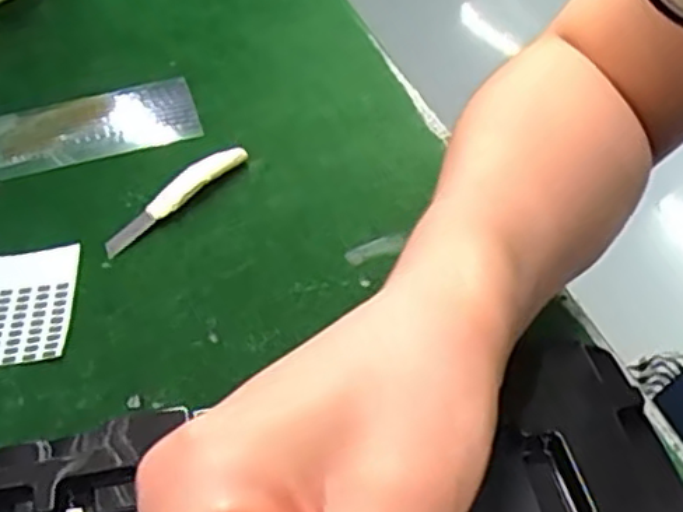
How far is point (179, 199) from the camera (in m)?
0.38
